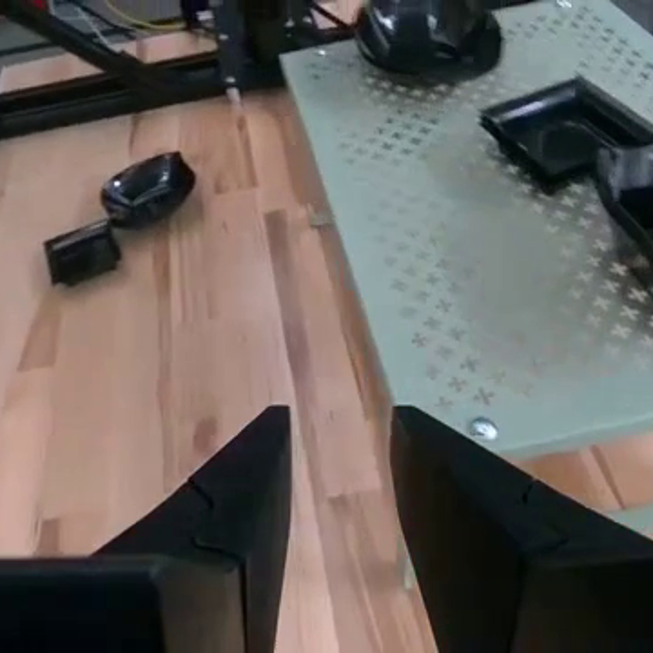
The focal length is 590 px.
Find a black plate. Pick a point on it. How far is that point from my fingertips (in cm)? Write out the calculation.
Where the fingertips would meet: pixel (348, 426), depth ≈ 10.9 cm
Black plate: pixel (554, 126), depth ≈ 30.1 cm
Forward = object depth - fingertip depth = 30.1 - 10.9 = 19.2 cm
Right of the fingertips ≈ 12.5 cm
Down from the fingertips ≈ -12.2 cm
Total distance = √(forward² + right² + down²) = √(19.2² + 12.5² + (-12.2)²) = 26.0 cm
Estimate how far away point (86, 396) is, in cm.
43.8
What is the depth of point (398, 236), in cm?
28.7
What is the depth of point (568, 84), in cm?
31.0
